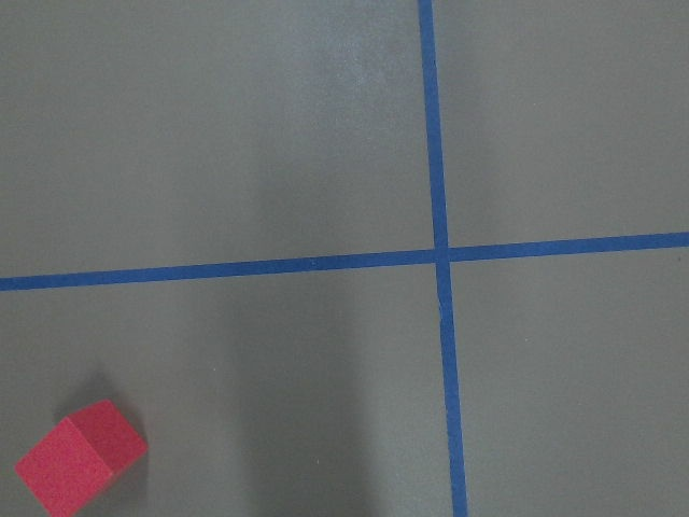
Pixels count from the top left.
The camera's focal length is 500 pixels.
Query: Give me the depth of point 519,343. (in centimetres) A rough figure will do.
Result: Roughly 35 cm from the viewpoint.
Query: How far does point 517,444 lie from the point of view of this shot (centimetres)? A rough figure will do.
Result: Somewhere near 34 cm.
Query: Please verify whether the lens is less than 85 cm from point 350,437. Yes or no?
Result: Yes.
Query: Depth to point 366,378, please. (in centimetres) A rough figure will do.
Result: Looks like 36 cm.
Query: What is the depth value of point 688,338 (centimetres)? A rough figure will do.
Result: Estimated at 34 cm.
